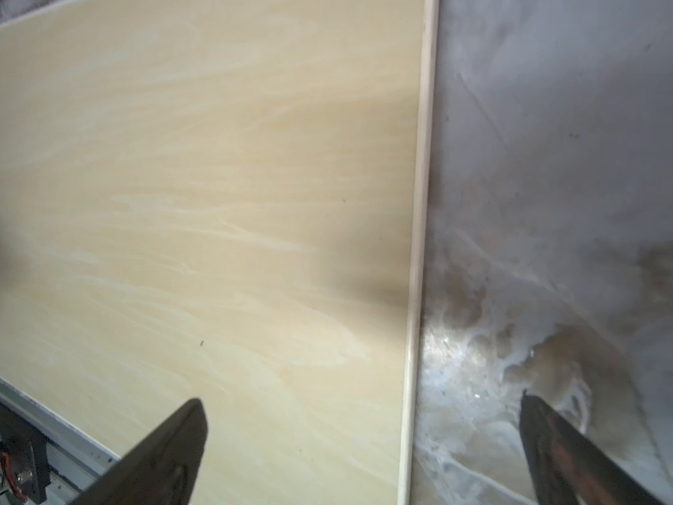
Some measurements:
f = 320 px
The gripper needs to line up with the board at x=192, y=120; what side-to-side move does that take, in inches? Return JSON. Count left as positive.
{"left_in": 4}

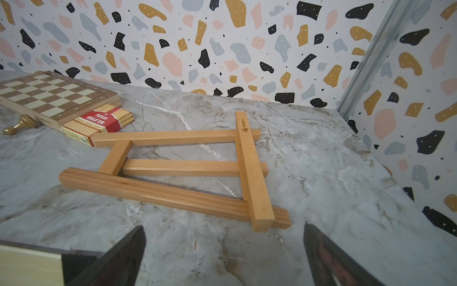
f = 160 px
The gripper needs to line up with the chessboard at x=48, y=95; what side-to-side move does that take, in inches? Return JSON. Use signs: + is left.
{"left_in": 14}

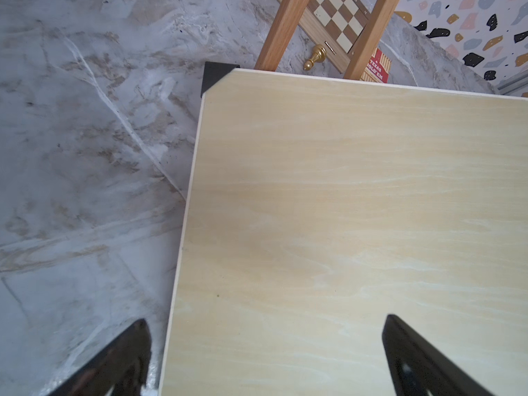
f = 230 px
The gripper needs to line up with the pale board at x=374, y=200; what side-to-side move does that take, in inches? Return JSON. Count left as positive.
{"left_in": -4}

